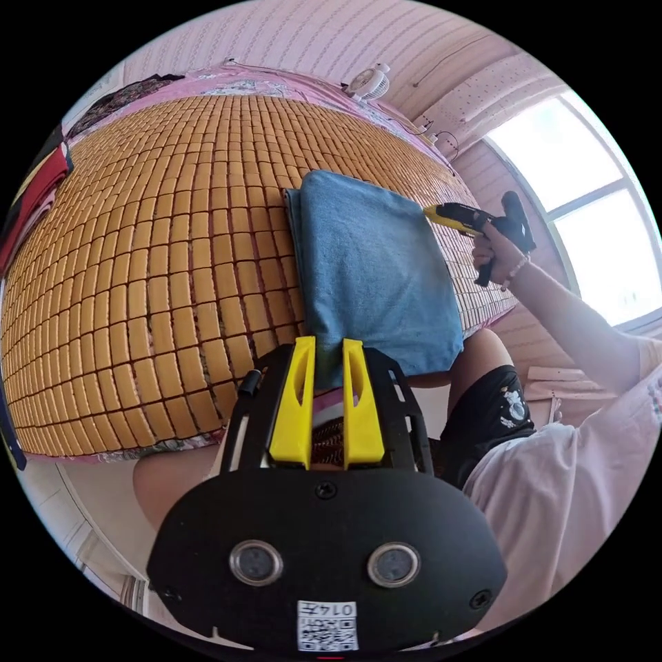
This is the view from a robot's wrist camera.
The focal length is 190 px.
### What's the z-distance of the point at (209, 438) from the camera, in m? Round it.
Maybe 0.19 m.

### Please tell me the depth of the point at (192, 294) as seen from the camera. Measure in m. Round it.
Its depth is about 0.19 m.

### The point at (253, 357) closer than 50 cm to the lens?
yes

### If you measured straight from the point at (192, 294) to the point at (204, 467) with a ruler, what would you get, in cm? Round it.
Straight line: 22 cm.

